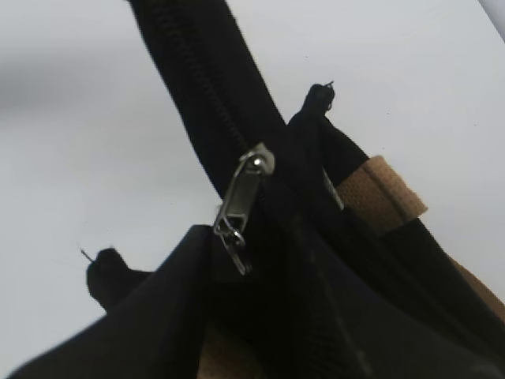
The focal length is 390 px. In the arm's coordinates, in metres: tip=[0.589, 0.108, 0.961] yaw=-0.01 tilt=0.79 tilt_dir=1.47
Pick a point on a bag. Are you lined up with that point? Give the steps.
Bag: pixel (318, 276)
Where the gripper would land if lowered straight down: (250, 256)
Offset right in the image ≈ 0.012 m
Offset up in the image ≈ -0.009 m
Image right, in the arm's axes = (cos(yaw), sin(yaw)) = (cos(-0.01), sin(-0.01)) = (1.000, -0.010)
Image up, in the arm's axes = (-sin(yaw), cos(yaw)) = (0.010, 1.000)
Move = offset right × image right + offset up × image up = 0.012 × (1.000, -0.010) + (-0.009) × (0.010, 1.000) = (0.012, -0.009) m
Goal = tip + move = (0.589, 0.108) + (0.012, -0.009) = (0.601, 0.099) m
Length of the move = √(0.012² + (-0.009)²) = 0.015 m
Lined up (within 0.02 m)? 0.015 < 0.02, so yes
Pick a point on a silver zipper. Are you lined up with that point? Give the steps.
Silver zipper: pixel (256, 165)
Where the gripper would land if lowered straight down: (250, 256)
Offset right in the image ≈ 0.001 m
Offset up in the image ≈ 0.025 m
Image right, in the arm's axes = (cos(yaw), sin(yaw)) = (cos(-0.01), sin(-0.01)) = (1.000, -0.010)
Image up, in the arm's axes = (-sin(yaw), cos(yaw)) = (0.010, 1.000)
Move = offset right × image right + offset up × image up = 0.001 × (1.000, -0.010) + 0.025 × (0.010, 1.000) = (0.001, 0.025) m
Goal = tip + move = (0.589, 0.108) + (0.001, 0.025) = (0.590, 0.133) m
Length of the move = √(0.001² + 0.025²) = 0.025 m
Lined up (within 0.02 m)? 0.025 ≥ 0.02, so no
